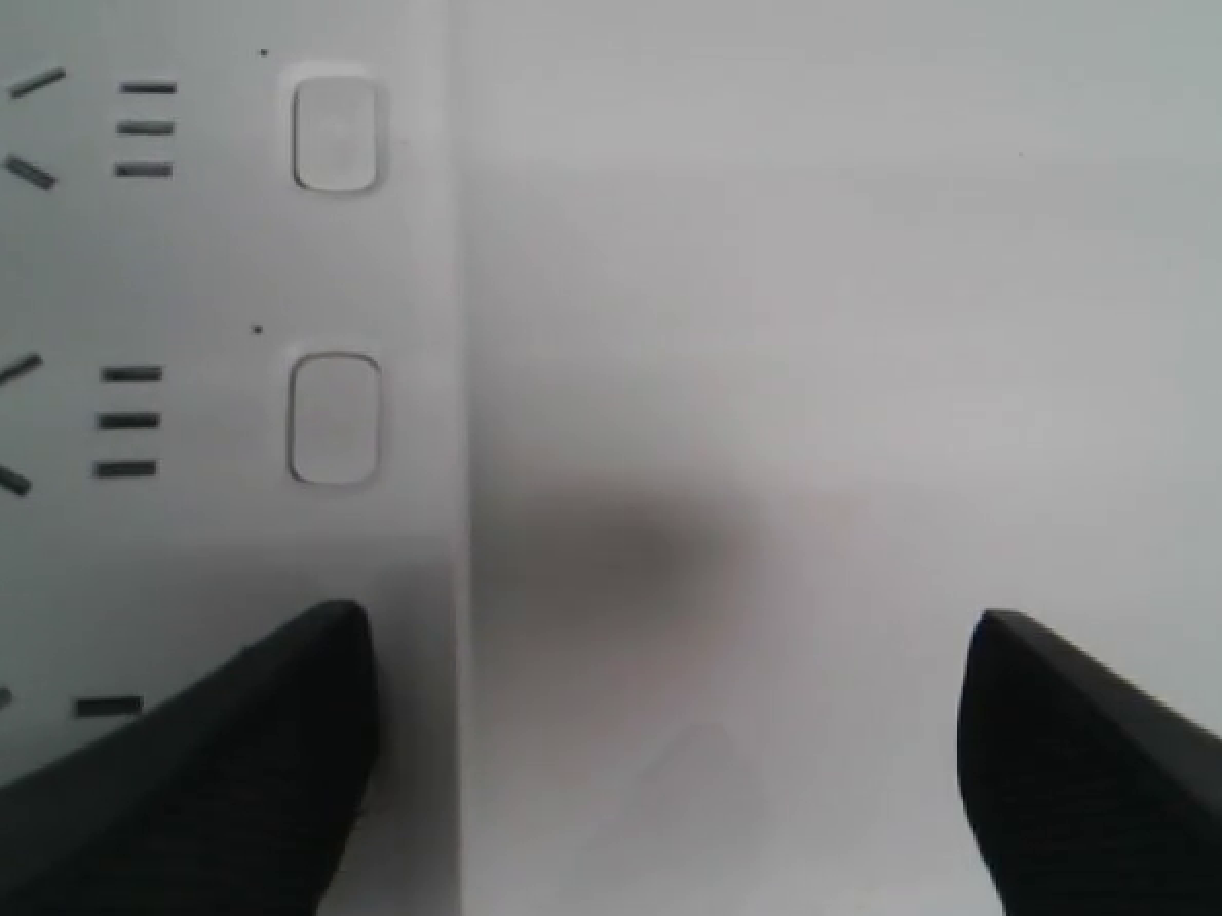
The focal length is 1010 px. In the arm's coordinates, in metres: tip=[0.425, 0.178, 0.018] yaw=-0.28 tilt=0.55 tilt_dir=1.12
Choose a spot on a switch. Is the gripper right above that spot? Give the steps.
Switch: at (335, 399)
Where the gripper would land: (638, 716)
Gap right in the picture ≈ -0.043 m
Gap up in the picture ≈ 0.040 m
Picture right, in the arm's axes = (cos(yaw), sin(yaw)) = (cos(-0.28), sin(-0.28)) = (0.961, -0.276)
Picture up, in the arm's axes = (-sin(yaw), cos(yaw)) = (0.276, 0.961)
Move = gap right * picture right + gap up * picture up = -0.043 * (0.961, -0.276) + 0.040 * (0.276, 0.961) = (-0.030, 0.050) m
New position = tip + move = (0.425, 0.178) + (-0.030, 0.050) = (0.395, 0.228) m
Length of the move = sqrt((-0.030)^2 + 0.050^2) = 0.058 m
Lined up (within 0.02 m)? 0.058 >= 0.02, so no
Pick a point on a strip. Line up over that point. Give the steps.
Strip: at (33, 173)
Where the gripper would land: (638, 716)
Gap right in the picture ≈ -0.081 m
Gap up in the picture ≈ 0.067 m
Picture right, in the arm's axes = (cos(yaw), sin(yaw)) = (cos(-0.28), sin(-0.28)) = (0.961, -0.276)
Picture up, in the arm's axes = (-sin(yaw), cos(yaw)) = (0.276, 0.961)
Move = gap right * picture right + gap up * picture up = -0.081 * (0.961, -0.276) + 0.067 * (0.276, 0.961) = (-0.059, 0.087) m
New position = tip + move = (0.425, 0.178) + (-0.059, 0.087) = (0.366, 0.265) m
Length of the move = sqrt((-0.059)^2 + 0.087^2) = 0.105 m
Lined up before the move (within 0.02 m)? 0.105 >= 0.02, so no
